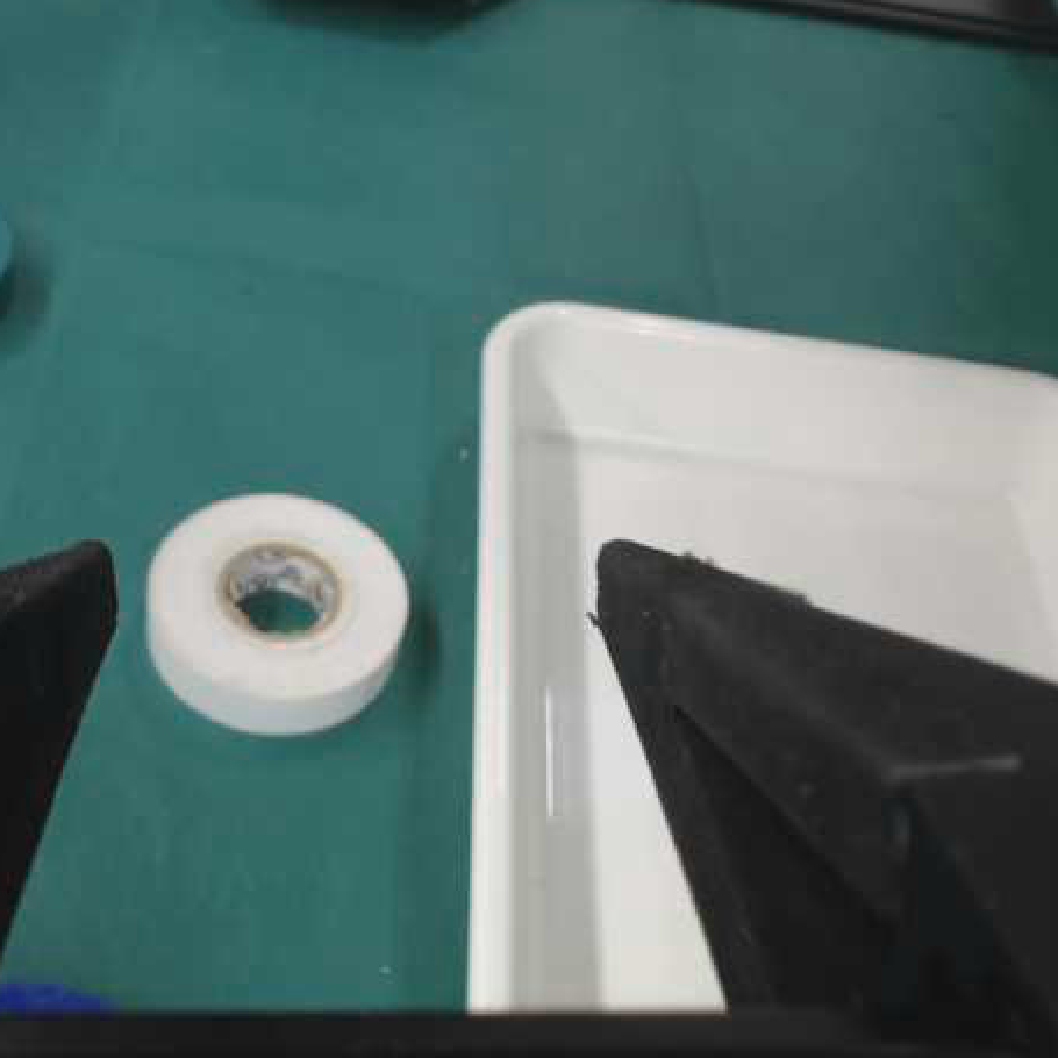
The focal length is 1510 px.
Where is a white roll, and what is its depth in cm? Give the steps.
Pixel: (270, 684)
Endpoints: (147, 615), (405, 615)
Size in pixels = 405 − 147 = 258 px
Actual size ≈ 7.4 cm
Depth = focal length × actual size ÷ size in pixels = 1510 × 7.4 ÷ 258 = 43.3 cm
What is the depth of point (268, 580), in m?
0.457
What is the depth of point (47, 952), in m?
0.374
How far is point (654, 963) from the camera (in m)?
0.396
